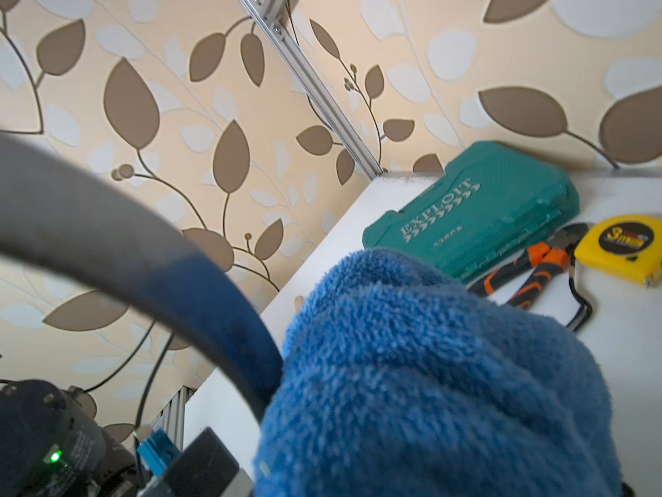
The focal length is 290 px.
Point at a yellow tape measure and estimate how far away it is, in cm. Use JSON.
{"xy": [631, 246], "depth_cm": 25.0}
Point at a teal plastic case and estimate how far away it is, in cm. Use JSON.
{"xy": [502, 198], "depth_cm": 34.2}
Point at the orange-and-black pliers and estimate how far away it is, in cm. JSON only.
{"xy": [548, 256], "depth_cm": 30.0}
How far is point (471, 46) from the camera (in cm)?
37.0
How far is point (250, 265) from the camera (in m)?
0.76
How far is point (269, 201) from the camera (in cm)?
74.3
